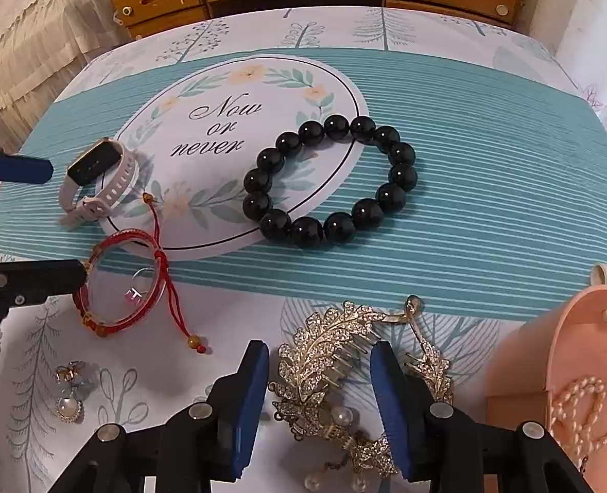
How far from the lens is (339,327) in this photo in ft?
0.399

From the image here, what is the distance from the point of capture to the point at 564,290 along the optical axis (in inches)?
4.85

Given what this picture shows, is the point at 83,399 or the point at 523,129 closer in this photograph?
the point at 83,399

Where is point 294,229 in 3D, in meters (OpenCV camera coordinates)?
(-0.004, -0.008, 0.144)

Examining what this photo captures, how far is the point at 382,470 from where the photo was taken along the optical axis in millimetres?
99

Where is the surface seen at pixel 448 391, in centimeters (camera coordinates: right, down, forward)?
(6.1, 6.0, 11.2)

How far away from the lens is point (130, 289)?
0.154 meters

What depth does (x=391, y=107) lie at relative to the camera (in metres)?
0.196

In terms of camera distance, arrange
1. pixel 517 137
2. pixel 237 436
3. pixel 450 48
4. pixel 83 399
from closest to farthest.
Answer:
pixel 237 436, pixel 83 399, pixel 517 137, pixel 450 48

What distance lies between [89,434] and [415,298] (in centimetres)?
18.4

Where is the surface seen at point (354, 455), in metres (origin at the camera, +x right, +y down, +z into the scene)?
(0.020, 0.081, 0.102)

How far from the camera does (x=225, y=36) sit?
29.2 cm

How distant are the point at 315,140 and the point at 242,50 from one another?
17.2cm

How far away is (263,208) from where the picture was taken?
15.4cm

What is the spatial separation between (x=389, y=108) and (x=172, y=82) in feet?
0.666

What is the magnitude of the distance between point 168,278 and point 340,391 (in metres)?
0.102

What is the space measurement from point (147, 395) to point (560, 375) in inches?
7.87

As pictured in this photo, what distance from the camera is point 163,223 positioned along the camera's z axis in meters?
0.173

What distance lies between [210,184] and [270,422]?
0.441 feet

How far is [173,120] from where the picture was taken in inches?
8.69

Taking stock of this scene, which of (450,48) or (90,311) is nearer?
(90,311)

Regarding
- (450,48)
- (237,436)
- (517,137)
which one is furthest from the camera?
(450,48)
